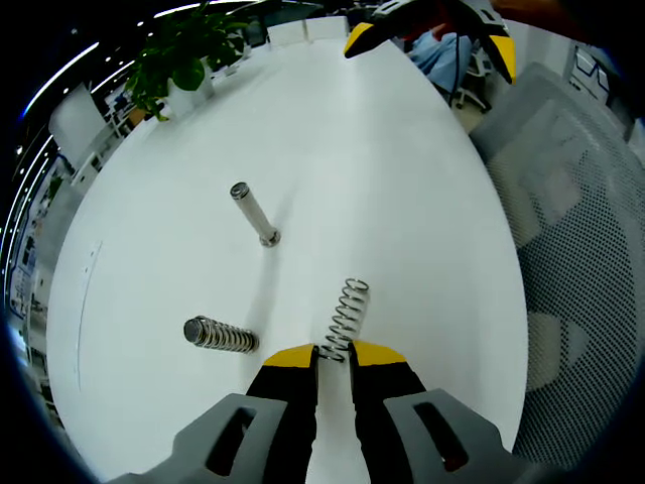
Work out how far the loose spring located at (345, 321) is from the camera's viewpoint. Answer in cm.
Somewhere near 13.1 centimeters.
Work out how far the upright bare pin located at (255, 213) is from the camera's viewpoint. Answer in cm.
Somewhere near 13.3 centimeters.
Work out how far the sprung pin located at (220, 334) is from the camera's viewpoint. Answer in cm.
Somewhere near 9.4 centimeters.
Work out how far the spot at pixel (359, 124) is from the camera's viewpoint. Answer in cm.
Somewhere near 23.3 centimeters.
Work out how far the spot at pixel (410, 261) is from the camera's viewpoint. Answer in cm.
Somewhere near 14.5 centimeters.
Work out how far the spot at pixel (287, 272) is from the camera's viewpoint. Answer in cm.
Somewhere near 15.2 centimeters.
